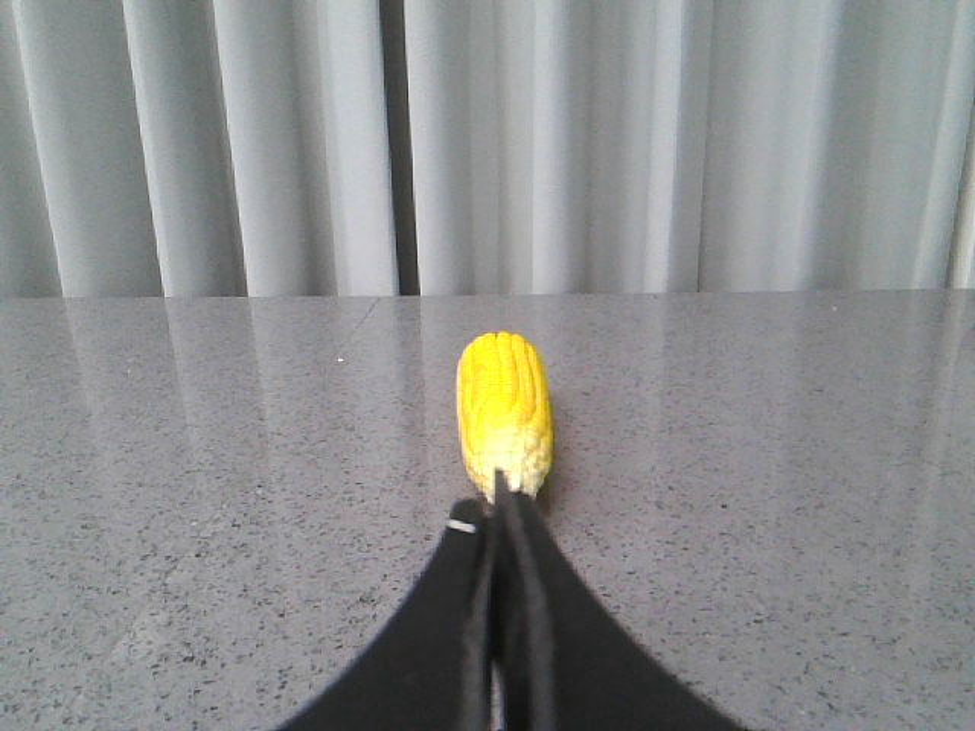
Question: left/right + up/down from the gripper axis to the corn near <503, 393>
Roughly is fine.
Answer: 5 mm to the right, 79 mm down.

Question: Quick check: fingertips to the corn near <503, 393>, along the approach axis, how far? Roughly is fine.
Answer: 238 mm.

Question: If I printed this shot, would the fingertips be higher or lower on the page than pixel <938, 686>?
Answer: Higher.

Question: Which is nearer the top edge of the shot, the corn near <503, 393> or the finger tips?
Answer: The corn near <503, 393>.

